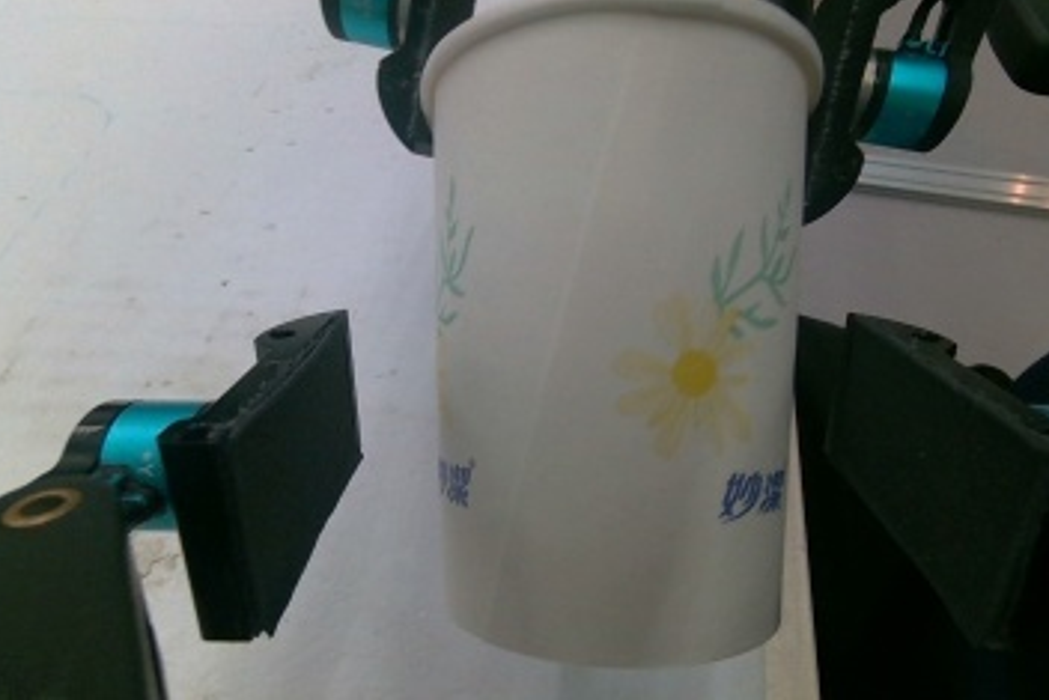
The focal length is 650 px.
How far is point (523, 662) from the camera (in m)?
0.171
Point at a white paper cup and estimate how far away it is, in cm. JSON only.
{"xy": [618, 99], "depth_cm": 6.8}
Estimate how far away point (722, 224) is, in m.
0.070
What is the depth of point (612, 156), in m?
0.068
